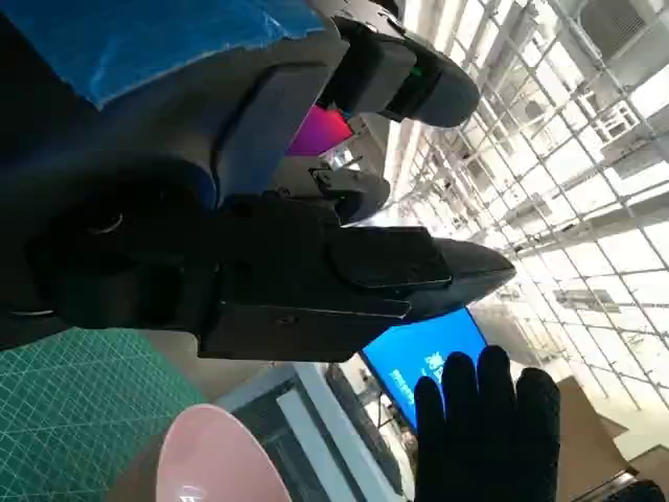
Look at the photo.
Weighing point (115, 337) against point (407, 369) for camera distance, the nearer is point (115, 337).
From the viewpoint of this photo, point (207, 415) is 33 cm away.
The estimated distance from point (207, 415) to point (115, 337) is 16 cm.
